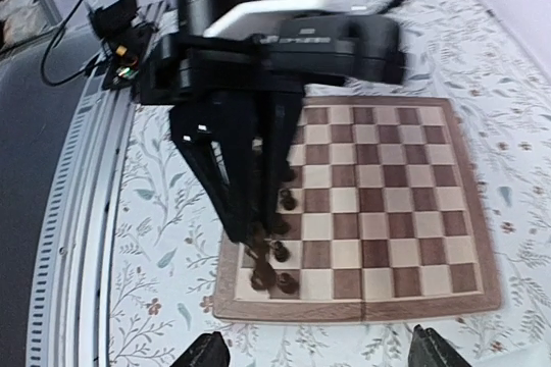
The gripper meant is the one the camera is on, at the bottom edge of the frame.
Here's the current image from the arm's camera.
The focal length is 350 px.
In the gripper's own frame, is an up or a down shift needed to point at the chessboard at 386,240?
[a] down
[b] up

[a]

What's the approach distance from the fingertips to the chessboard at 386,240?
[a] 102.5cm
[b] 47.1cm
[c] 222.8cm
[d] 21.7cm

[d]

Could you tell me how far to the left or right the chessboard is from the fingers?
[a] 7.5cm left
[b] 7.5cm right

[b]

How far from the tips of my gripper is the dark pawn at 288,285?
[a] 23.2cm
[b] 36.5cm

[a]

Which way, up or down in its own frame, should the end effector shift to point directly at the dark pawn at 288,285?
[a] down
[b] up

[a]

